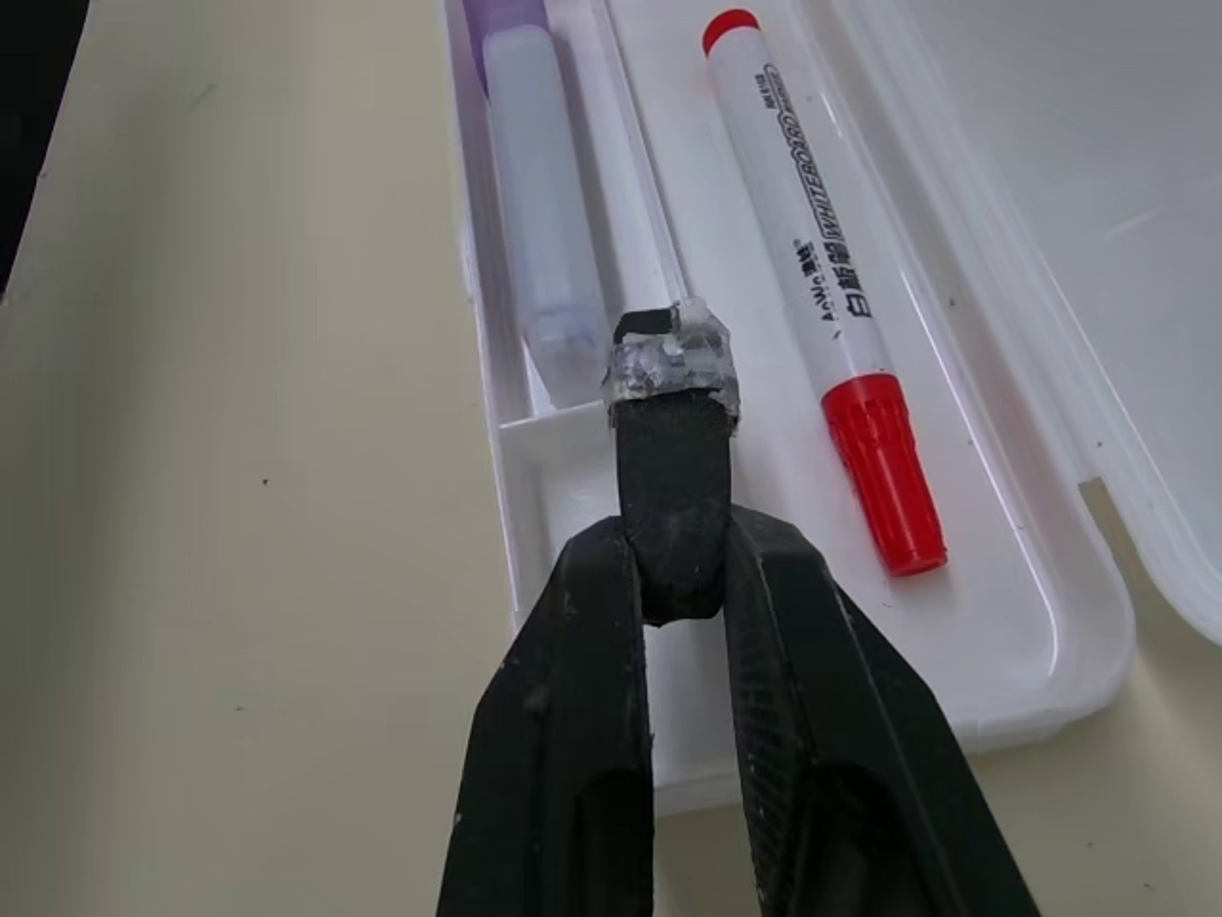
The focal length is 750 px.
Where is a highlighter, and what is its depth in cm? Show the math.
Location: (533, 213)
Edge pixels: (500, 207), (582, 191)
Span in the image = √((582 - 500)² + (207 - 191)²) = 84 px
True span ≈ 1.7 cm
Depth = focal length · true span / span in the image = 750 · 1.7 / 84 = 15.2 cm
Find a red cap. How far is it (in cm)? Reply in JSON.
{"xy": [883, 470], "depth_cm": 12.4}
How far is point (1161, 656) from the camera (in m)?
0.115
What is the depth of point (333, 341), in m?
0.173
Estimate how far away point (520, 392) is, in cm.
15.4
